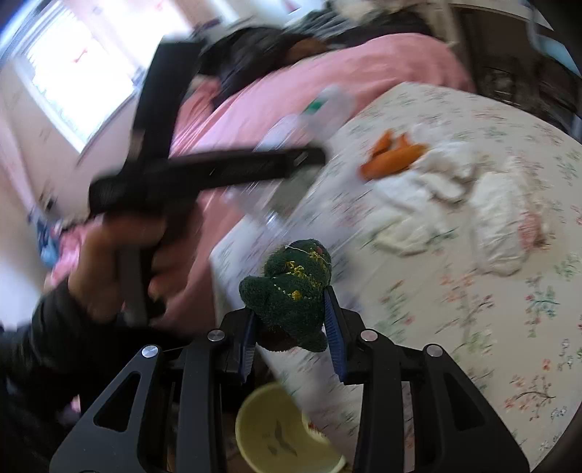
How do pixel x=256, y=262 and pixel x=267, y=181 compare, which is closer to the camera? Pixel x=267, y=181.
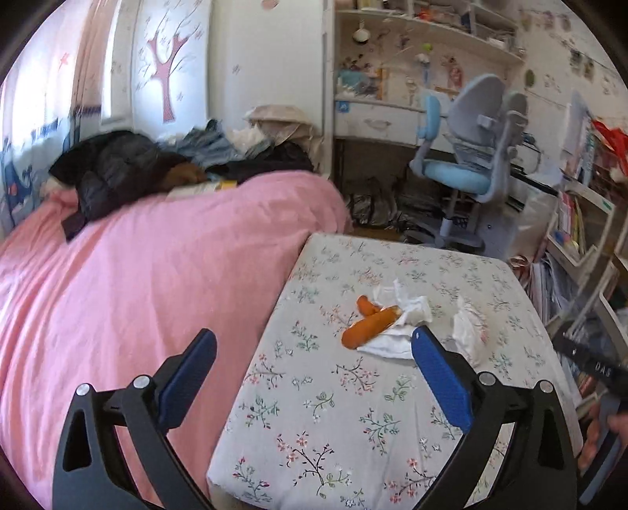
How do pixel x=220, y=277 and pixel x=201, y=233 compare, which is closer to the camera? Pixel x=220, y=277.
